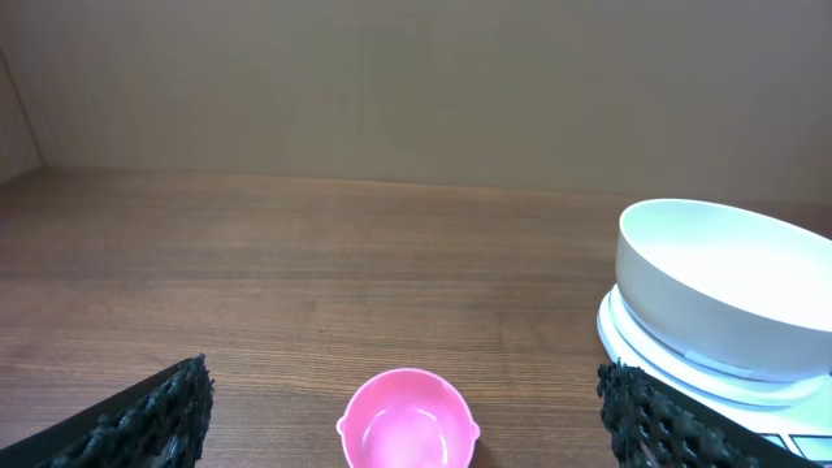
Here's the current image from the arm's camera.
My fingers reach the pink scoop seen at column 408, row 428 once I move four millimetres left, one hundred fifty-one millimetres down and one hundred eleven millimetres forward.
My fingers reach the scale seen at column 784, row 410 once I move two hundred forty millimetres right, one hundred fifty millimetres down and one hundred twenty-four millimetres forward.
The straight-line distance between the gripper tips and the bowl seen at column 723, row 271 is three hundred seventy-seven millimetres.
